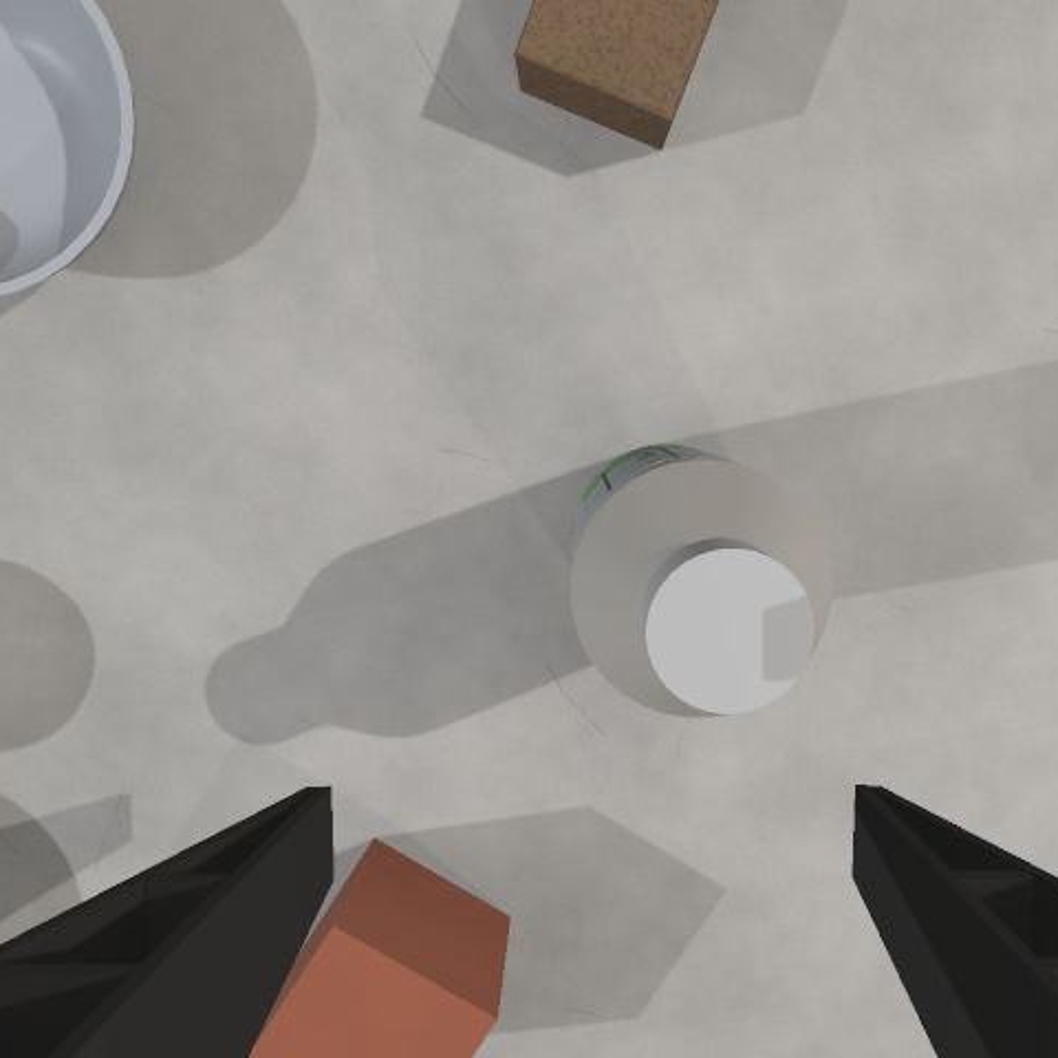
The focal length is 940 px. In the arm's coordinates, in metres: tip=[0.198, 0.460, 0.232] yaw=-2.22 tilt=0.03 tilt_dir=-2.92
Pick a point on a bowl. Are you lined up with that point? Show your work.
Bowl: at (12, 142)
Spot straight below the gripper: (583, 586)
Gap right in the picture ≈ -0.159 m
Gap up in the picture ≈ 0.127 m
Picture right, in the arm's axes = (cos(yaw), sin(yaw)) = (cos(-2.22), sin(-2.22)) = (-0.605, -0.797)
Picture up, in the arm's axes = (-sin(yaw), cos(yaw)) = (0.797, -0.605)
Move = gap right × picture right + gap up × picture up = -0.159 × (-0.605, -0.797) + 0.127 × (0.797, -0.605) = (0.197, 0.050) m
Target = tip + move = (0.198, 0.460) + (0.197, 0.050) = (0.395, 0.510) m
Length of the move = √(0.197² + 0.050²) = 0.203 m
Lined up (within 0.02 m)? 0.203 ≥ 0.02, so no
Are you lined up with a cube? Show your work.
Cube: at (393, 970)
Spot straight below the gripper: (583, 586)
Gap right in the picture ≈ -0.050 m
Gap up in the picture ≈ -0.093 m
Picture right, in the arm's axes = (cos(yaw), sin(yaw)) = (cos(-2.22), sin(-2.22)) = (-0.605, -0.797)
Picture up, in the arm's axes = (-sin(yaw), cos(yaw)) = (0.797, -0.605)
Move = gap right × picture right + gap up × picture up = -0.050 × (-0.605, -0.797) + (-0.093) × (0.797, -0.605) = (-0.044, 0.096) m
Target = tip + move = (0.198, 0.460) + (-0.044, 0.096) = (0.154, 0.556) m
Length of the move = √((-0.044)² + 0.096²) = 0.106 m
Lined up (within 0.02 m)? 0.106 ≥ 0.02, so no
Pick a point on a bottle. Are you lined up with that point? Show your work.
Bottle: at (702, 585)
Spot straight below the gripper: (583, 586)
Gap right in the picture ≈ 0.020 m
Gap up in the picture ≈ 0.024 m
Picture right, in the arm's axes = (cos(yaw), sin(yaw)) = (cos(-2.22), sin(-2.22)) = (-0.605, -0.797)
Picture up, in the arm's axes = (-sin(yaw), cos(yaw)) = (0.797, -0.605)
Move = gap right × picture right + gap up × picture up = 0.020 × (-0.605, -0.797) + 0.024 × (0.797, -0.605) = (0.007, -0.030) m
Target = tip + move = (0.198, 0.460) + (0.007, -0.030) = (0.205, 0.430) m
Length of the move = √(0.007² + (-0.030)²) = 0.031 m
Lined up (within 0.02 m)? 0.031 ≥ 0.02, so no
